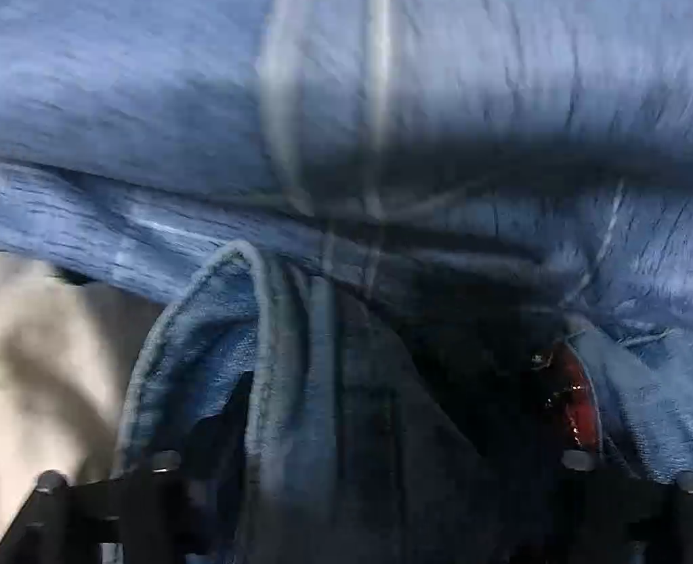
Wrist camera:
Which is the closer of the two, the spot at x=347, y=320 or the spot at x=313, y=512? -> the spot at x=313, y=512
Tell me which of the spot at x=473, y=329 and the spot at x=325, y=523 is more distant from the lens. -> the spot at x=473, y=329
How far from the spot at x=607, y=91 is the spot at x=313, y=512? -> 9.6 cm
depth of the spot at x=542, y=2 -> 4.8 cm
